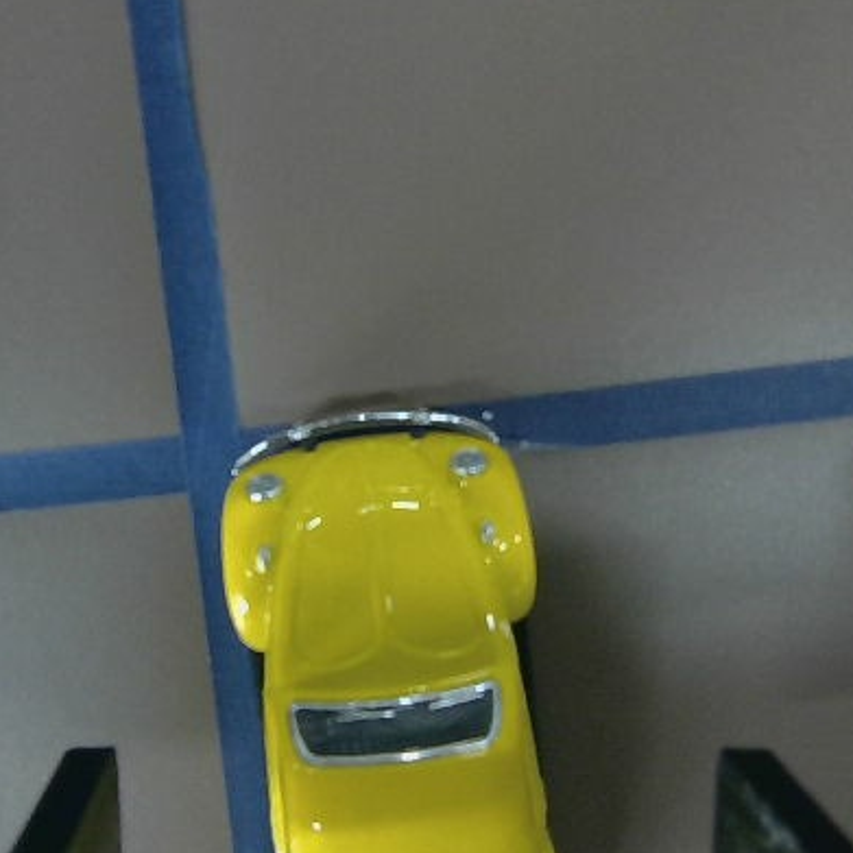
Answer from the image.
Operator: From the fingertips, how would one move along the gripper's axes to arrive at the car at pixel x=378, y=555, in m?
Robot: left 0.006 / up 0.038 / back 0.008
